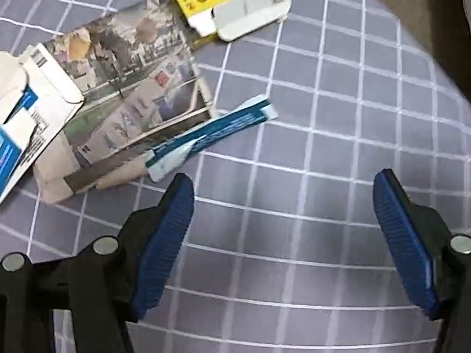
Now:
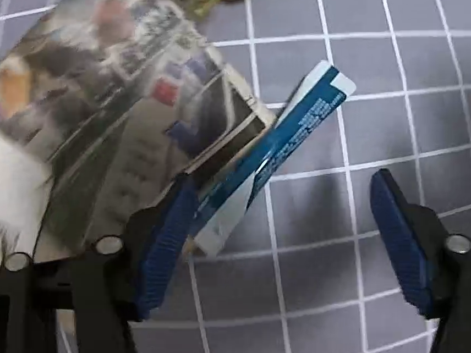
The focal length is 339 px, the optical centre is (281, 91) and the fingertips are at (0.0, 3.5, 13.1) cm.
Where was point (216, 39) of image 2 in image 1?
[201, 62]
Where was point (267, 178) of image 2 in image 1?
[202, 148]
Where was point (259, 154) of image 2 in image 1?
[200, 131]
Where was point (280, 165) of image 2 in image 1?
[213, 144]
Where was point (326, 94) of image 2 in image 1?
[254, 113]
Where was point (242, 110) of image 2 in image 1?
[200, 103]
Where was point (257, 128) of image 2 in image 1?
[205, 117]
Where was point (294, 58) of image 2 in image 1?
[244, 87]
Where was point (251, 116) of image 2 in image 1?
[203, 109]
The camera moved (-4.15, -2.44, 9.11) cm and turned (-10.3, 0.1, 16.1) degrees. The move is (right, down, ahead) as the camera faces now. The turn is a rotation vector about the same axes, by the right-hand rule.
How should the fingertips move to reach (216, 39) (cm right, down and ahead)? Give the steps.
Same point in image 1: (201, 62)
Lens distortion: too large to triangulate
Depth by eye ≈ 16.3 cm
Right of the camera = (x - centre x) × depth / focal length = (216 - 281) × 16.3 / 339 = -3.1 cm
Down from the camera = (y - centre y) × depth / focal length = (39 - 91) × 16.3 / 339 = -2.5 cm
From the fingertips = (right, down, depth) - fingertips = (-3.1, -2.5, 16.3) - (0.0, 3.5, 13.1) = (-3.1, -6.0, 3.2) cm
Would the fingertips close on that exact spot? no
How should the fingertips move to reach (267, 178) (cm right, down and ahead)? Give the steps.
Same point in image 1: (202, 148)
Lens distortion: small
Without the rotation = (202, 148) rotated by (10.3, -0.1, -16.1) degrees = (213, 107)
Shift in y = 107 - 178 = -71 px
Pixels from centre = 107 - 91 = 16 px
Depth = (focal length × move down - pixels from centre × move ahead) / shift = (339 × (-2.44) - 16 × 9.11) / (-71) = (-827.16 - 145.76) / (-71) = -972.92 / (-71) = 13.7 cm
Right of the camera = (x - centre x) × depth / focal length = (267 - 281) × 13.7 / 339 = -0.6 cm
Down from the camera = (y - centre y) × depth / focal length = (178 - 91) × 13.7 / 339 = 3.5 cm
From the fingertips = (right, down, depth) - fingertips = (-0.6, 3.5, 13.7) - (0.0, 3.5, 13.1) = (-0.6, 0.0, 0.6) cm
Would the fingertips close on that exact spot? maybe
